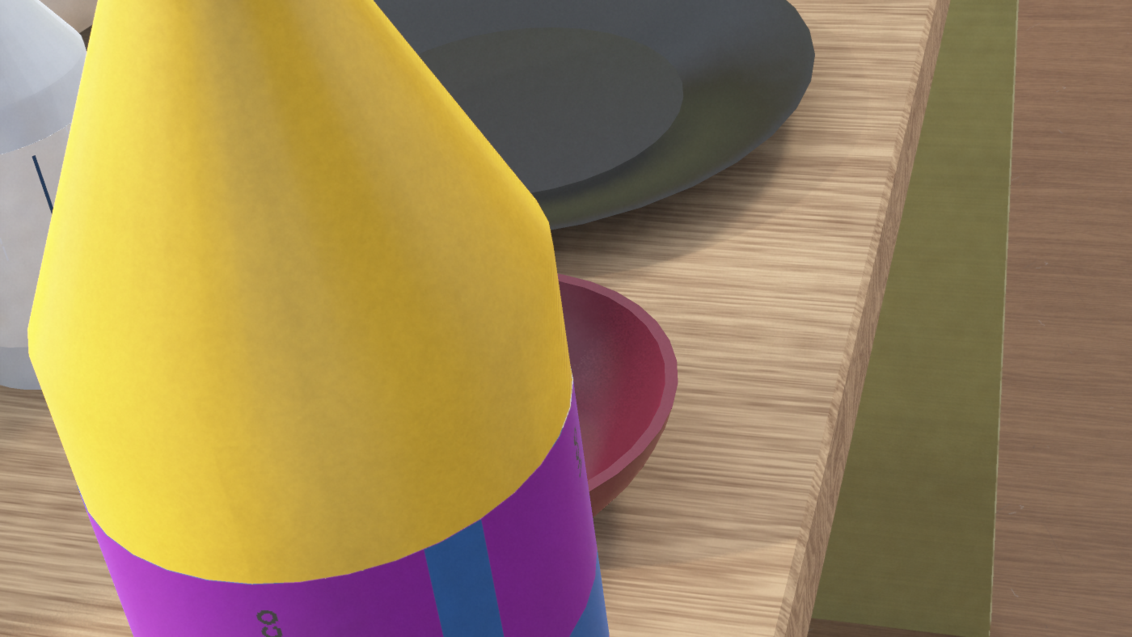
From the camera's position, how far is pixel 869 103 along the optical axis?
1.822 feet

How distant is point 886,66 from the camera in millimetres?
574

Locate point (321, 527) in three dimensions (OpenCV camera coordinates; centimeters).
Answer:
(-2.9, 2.5, 20.4)

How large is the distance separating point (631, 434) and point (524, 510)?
7.61 inches

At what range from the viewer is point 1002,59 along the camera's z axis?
1019 mm

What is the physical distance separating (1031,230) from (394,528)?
1.621 m

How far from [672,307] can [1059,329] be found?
3.981 ft

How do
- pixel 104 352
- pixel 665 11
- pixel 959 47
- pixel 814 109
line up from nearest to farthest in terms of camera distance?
pixel 104 352, pixel 814 109, pixel 665 11, pixel 959 47

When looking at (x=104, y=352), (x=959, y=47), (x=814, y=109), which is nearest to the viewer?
(x=104, y=352)

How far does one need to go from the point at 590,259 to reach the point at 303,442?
0.308 m

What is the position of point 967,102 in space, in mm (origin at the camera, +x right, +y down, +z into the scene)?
(246, -133, 1042)

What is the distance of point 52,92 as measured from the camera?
0.438m

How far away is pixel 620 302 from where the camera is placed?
42.7cm

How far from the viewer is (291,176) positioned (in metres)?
0.192

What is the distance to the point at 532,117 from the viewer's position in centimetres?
56.5

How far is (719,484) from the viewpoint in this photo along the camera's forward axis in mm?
414

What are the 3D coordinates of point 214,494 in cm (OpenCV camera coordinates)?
(-4.2, 2.1, 20.1)

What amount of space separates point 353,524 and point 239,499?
0.014 meters

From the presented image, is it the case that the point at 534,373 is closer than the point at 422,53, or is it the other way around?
the point at 534,373

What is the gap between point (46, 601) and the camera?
40.8 centimetres

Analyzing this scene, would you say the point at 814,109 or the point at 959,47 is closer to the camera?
the point at 814,109

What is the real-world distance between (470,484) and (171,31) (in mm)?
65
